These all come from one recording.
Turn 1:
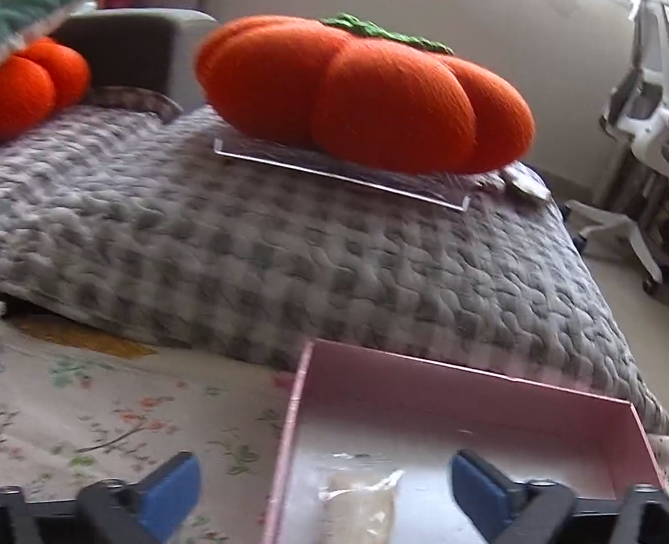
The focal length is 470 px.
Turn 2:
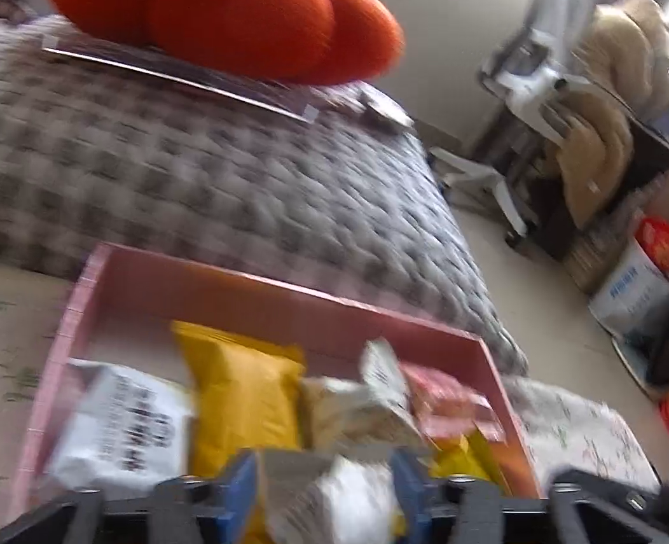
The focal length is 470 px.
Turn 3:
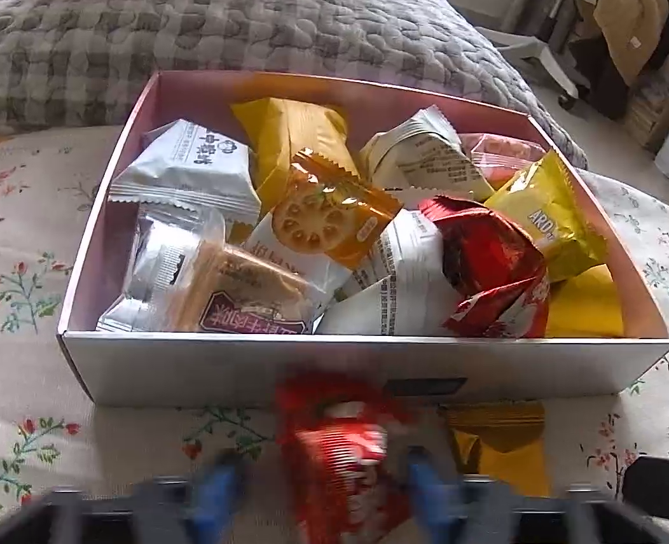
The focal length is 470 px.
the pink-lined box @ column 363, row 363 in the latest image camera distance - 15.3 cm
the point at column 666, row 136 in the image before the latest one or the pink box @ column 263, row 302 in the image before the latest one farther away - the point at column 666, row 136 in the image before the latest one
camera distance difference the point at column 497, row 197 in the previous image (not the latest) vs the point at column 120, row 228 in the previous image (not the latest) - 153.8 cm
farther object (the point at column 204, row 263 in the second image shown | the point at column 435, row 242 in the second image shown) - the point at column 435, row 242 in the second image shown
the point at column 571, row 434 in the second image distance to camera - 37.2 cm
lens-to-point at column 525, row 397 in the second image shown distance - 36.9 cm
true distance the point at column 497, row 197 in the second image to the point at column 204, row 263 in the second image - 172.8 cm
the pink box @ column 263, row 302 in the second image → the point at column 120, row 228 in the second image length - 9.7 cm
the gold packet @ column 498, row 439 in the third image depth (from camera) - 17.0 cm
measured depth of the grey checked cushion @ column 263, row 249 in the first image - 33.5 cm
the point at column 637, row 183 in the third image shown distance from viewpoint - 128.0 cm
